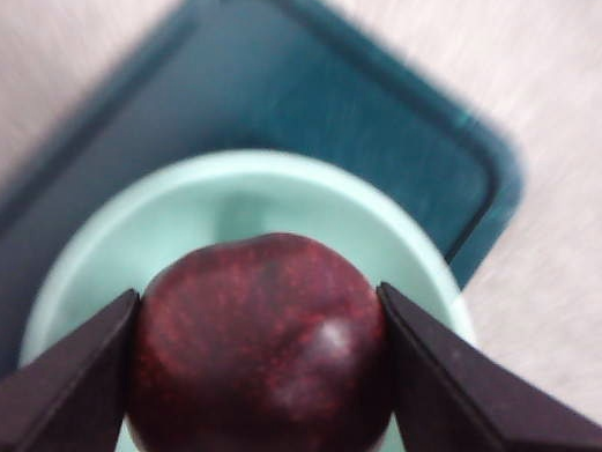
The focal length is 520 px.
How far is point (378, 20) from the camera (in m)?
0.237
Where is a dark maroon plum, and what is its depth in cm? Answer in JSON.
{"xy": [260, 335], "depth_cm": 8.9}
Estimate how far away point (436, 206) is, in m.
0.213
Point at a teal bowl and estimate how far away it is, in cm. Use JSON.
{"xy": [222, 197], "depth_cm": 16.8}
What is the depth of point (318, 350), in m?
0.089
